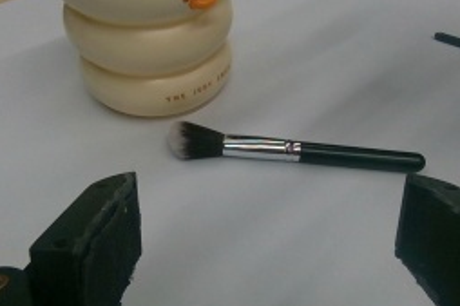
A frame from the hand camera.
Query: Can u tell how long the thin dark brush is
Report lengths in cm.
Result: about 3.3 cm
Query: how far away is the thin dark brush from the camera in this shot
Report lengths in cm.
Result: about 23.1 cm
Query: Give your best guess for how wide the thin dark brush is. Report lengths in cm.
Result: about 1.9 cm
